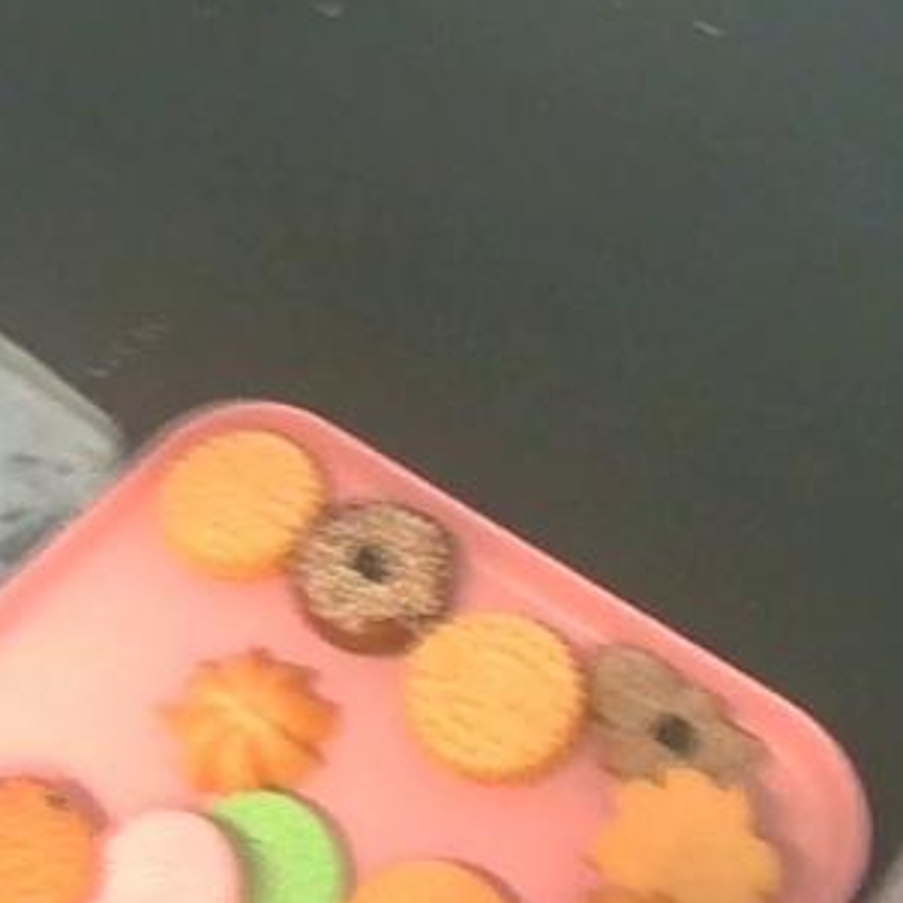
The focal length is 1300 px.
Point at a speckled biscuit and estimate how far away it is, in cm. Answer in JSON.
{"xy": [496, 700], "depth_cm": 33.2}
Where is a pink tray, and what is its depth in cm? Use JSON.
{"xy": [37, 691], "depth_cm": 35.2}
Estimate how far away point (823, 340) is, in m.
0.418
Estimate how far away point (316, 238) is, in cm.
45.8
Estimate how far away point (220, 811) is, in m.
0.321
